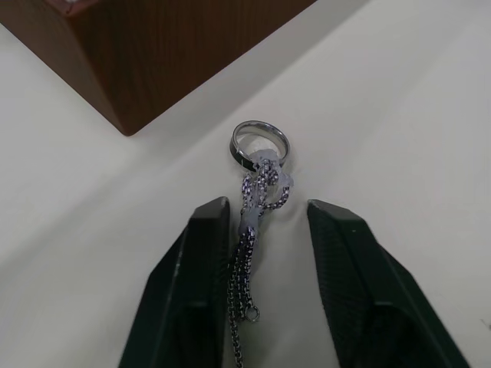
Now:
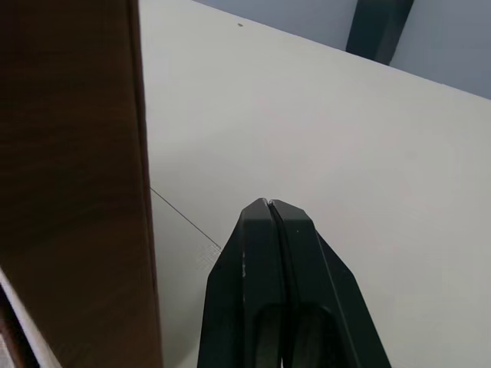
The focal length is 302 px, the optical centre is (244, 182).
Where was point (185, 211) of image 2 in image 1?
out of view
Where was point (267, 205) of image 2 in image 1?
on the gripper
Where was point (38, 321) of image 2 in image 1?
on the gripper
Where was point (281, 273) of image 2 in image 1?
on the gripper
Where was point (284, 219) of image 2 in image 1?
on the gripper
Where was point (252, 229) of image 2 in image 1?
on the gripper
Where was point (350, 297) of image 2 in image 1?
on the gripper
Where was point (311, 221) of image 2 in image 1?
on the gripper
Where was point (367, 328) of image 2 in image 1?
on the gripper
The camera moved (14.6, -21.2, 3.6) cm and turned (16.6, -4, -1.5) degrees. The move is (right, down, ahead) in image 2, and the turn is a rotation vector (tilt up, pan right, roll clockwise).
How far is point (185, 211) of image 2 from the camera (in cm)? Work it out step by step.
Match in image 1: out of view, so can't triangulate
Estimated depth ≈ 24.7 cm
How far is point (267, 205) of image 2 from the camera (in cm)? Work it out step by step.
Match in image 1: it moves with the camera, so can't triangulate
Estimated depth ≈ 8.5 cm
